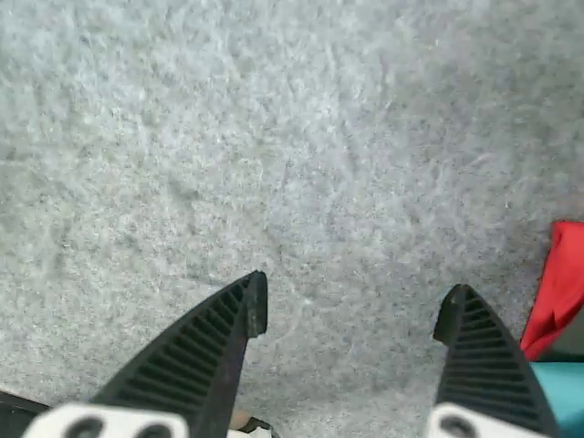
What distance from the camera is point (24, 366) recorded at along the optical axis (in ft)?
0.863

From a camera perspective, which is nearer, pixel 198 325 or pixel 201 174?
pixel 198 325

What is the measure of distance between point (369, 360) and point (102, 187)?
0.616 ft

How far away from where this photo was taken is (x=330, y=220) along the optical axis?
226mm

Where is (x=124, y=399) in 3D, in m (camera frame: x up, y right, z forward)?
(-0.035, -0.034, 0.080)

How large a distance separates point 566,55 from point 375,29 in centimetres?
9.2

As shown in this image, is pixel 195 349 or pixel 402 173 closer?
pixel 195 349

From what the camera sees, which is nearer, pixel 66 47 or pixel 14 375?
pixel 66 47

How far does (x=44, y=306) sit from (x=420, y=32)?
25.6 centimetres

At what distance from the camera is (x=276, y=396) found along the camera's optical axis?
0.272 m

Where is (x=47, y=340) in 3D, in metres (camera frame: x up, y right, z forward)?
(-0.075, -0.156, 0.255)

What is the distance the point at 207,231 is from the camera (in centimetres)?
22.8

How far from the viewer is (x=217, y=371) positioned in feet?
0.298

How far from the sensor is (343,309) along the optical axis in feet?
0.812

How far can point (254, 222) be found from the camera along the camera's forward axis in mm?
226

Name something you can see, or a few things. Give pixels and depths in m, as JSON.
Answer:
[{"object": "grey felt", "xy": [274, 137], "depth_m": 0.208}, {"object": "teal shirt", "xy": [558, 392], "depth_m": 0.207}, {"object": "red shirt", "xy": [558, 283], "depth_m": 0.228}]

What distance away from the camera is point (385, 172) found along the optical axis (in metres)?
0.215

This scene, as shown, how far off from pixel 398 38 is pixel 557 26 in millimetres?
74
